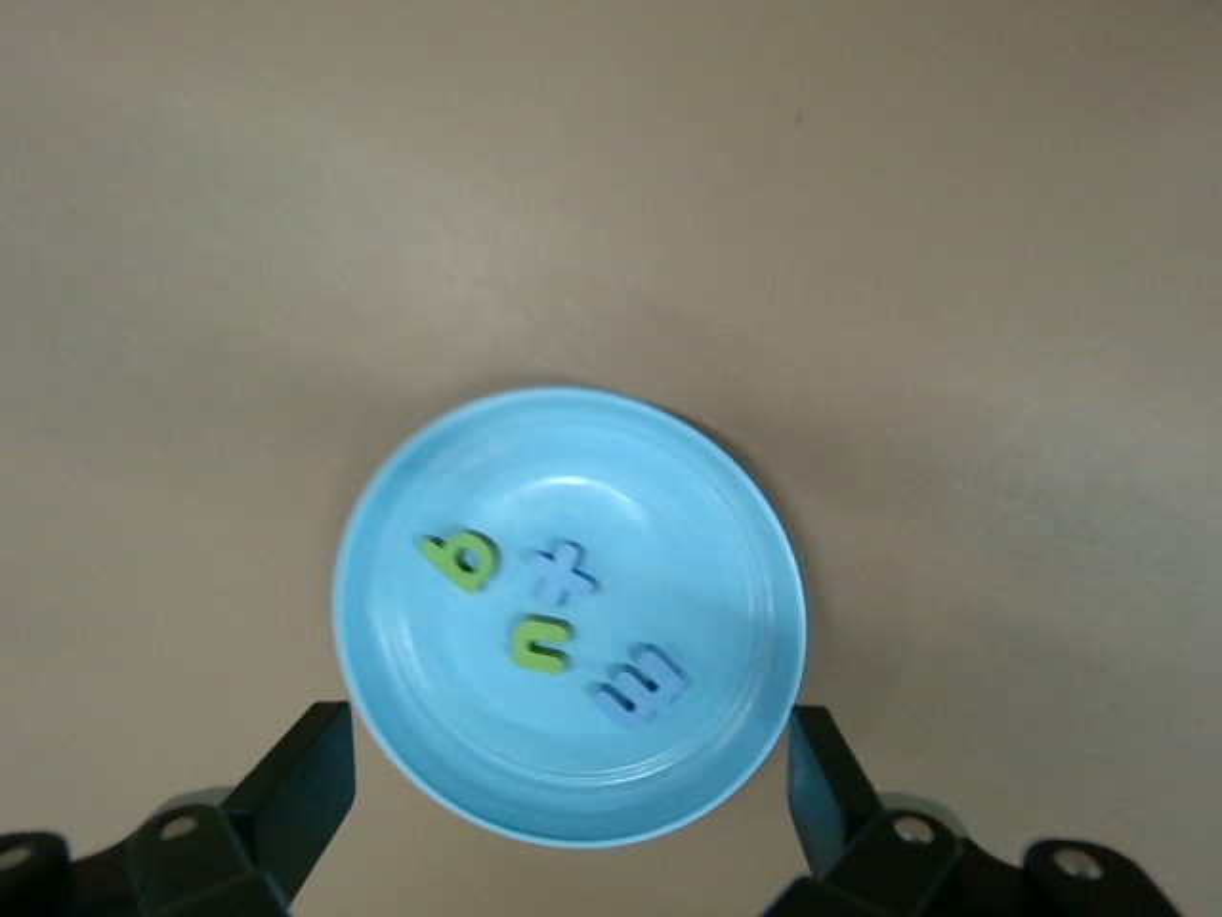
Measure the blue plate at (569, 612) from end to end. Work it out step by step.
True size ≈ 19.6 cm
Edge pixels: (335, 618), (804, 618)
Size in pixels = 804 − 335 = 469 px
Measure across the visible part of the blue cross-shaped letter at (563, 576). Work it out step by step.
True size ≈ 2.0 cm
Edge pixels: (554, 552), (570, 594)
Size in pixels = √((570 − 554)² + (594 − 552)²) = 45 px
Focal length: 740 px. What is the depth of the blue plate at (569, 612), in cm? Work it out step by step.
Distance = focal length × true size / size in pixels = 740 × 19.6 / 469 = 30.9 cm
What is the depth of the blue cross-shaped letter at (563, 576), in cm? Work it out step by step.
Distance = focal length × true size / size in pixels = 740 × 2.0 / 45 = 32.9 cm
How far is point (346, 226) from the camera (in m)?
0.32
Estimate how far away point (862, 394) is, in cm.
30.4
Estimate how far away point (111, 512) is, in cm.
34.7
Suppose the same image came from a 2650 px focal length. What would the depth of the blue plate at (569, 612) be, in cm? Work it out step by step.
Distance = focal length × true size / size in pixels = 2650 × 19.6 / 469 = 110.7 cm
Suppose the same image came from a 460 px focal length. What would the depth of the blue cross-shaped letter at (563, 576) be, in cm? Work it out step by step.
Distance = focal length × true size / size in pixels = 460 × 2.0 / 45 = 20.4 cm
